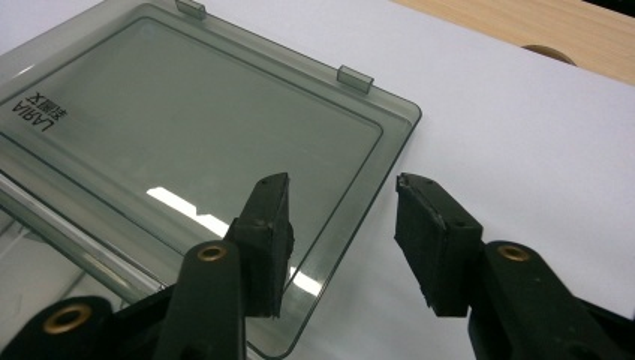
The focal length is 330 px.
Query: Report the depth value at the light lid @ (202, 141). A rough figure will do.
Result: 17 cm
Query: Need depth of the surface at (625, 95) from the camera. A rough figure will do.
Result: 18 cm
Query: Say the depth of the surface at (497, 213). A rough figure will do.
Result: 16 cm
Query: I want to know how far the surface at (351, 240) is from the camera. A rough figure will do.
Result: 15 cm
